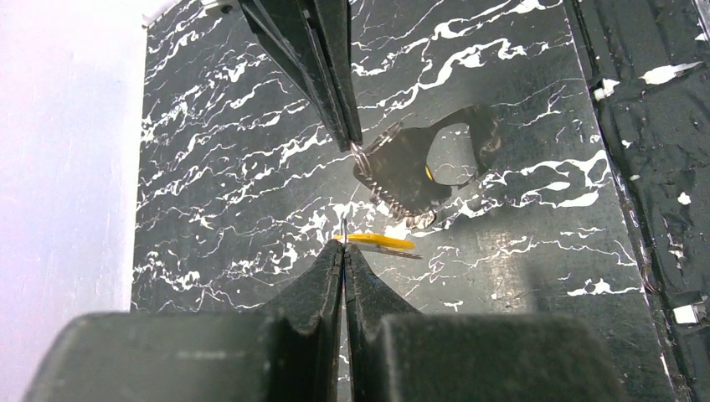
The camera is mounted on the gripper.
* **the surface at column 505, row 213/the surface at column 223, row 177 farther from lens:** The surface at column 223, row 177.
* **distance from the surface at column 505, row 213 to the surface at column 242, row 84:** 417 mm.
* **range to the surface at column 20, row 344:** 511 mm.
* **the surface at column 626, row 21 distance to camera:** 272 mm.
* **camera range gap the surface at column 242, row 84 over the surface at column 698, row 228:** 305 mm.
